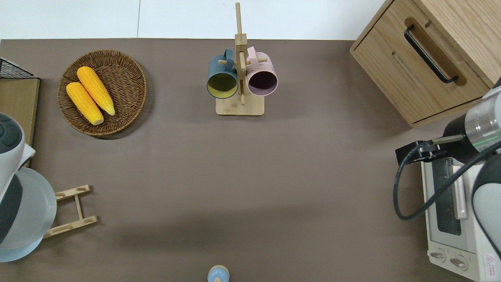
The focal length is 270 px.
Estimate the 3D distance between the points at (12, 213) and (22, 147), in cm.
8.3
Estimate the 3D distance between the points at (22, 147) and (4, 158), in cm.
3.4
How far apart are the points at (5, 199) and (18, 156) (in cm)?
5.4
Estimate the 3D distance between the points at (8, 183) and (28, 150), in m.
0.154
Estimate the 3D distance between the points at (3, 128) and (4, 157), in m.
0.036
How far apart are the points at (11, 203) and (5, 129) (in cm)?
9.2
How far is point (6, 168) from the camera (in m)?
0.328
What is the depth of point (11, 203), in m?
0.336
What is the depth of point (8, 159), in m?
0.326
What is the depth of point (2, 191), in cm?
32.9
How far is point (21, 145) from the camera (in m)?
0.348
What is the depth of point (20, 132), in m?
0.342
